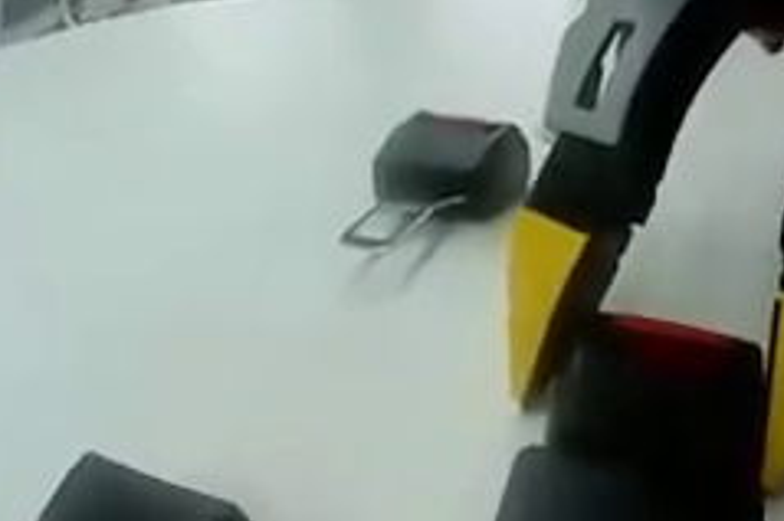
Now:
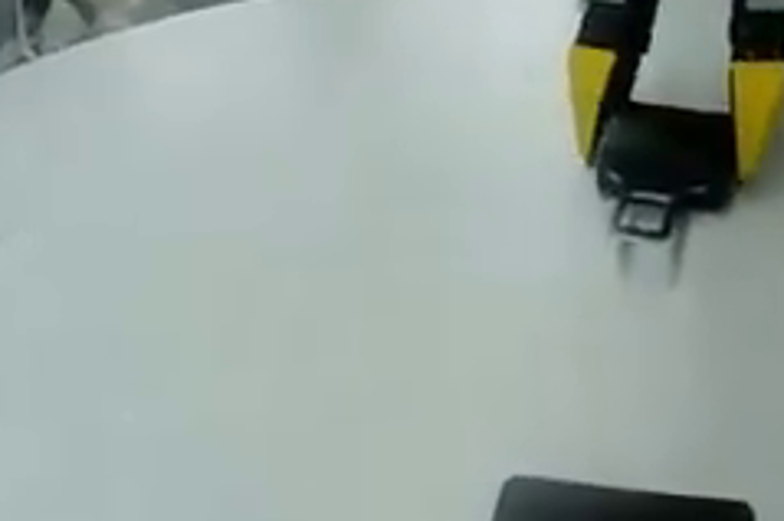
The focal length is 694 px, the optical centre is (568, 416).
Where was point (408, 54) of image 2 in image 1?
[316, 59]
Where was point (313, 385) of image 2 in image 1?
[74, 359]
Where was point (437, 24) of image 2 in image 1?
[361, 31]
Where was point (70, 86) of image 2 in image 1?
[48, 68]
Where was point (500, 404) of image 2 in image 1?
[190, 391]
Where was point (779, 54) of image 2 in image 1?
moved
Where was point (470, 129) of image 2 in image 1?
[317, 135]
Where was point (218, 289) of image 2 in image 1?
[52, 271]
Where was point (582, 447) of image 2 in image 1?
[231, 436]
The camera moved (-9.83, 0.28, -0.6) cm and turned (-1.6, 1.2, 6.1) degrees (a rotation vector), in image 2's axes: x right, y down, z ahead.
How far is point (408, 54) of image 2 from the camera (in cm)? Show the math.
In image 1: (316, 59)
Lens distortion: too large to triangulate
Depth ~ 38.8 cm
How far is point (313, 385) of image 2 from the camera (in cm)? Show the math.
In image 1: (74, 359)
Lens distortion: too large to triangulate
Depth ~ 19.3 cm
